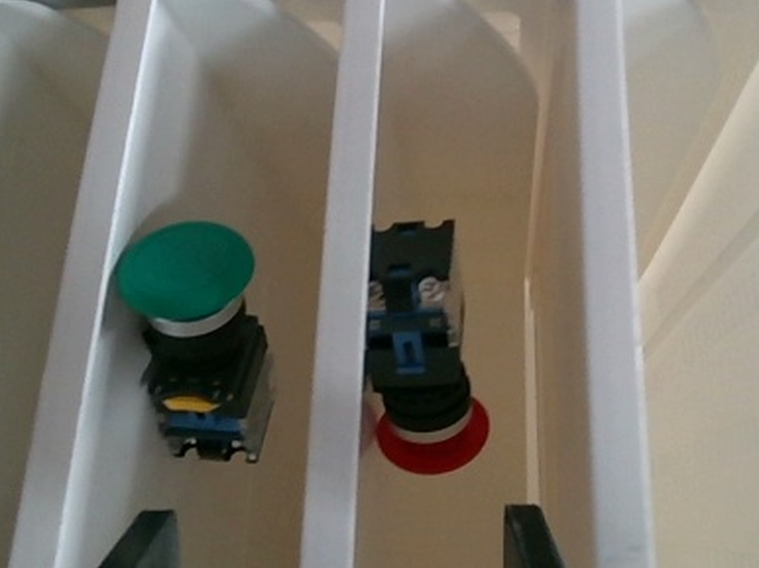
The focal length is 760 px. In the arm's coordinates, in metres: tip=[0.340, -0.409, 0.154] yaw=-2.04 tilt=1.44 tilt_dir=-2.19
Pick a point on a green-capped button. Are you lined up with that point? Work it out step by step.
Green-capped button: pixel (185, 268)
Spot straight below the gripper: (343, 540)
Gap right in the image: about 0.057 m (as if seen from straight overhead; perspective puts the point's pixel left of the landing spot)
Gap up in the image: about 0.045 m
Image right, in the arm's axes = (cos(yaw), sin(yaw)) = (cos(-2.04), sin(-2.04)) = (-0.452, -0.892)
Image up, in the arm's axes = (-sin(yaw), cos(yaw)) = (0.892, -0.452)
Move = gap right * image right + gap up * image up = 0.057 * (-0.452, -0.892) + 0.045 * (0.892, -0.452) = (0.014, -0.071) m
New position = tip + move = (0.340, -0.409) + (0.014, -0.071) = (0.354, -0.480) m
Length of the move = sqrt(0.014^2 + (-0.071)^2) = 0.072 m
Lined up (within 0.02 m)? 0.072 >= 0.02, so no
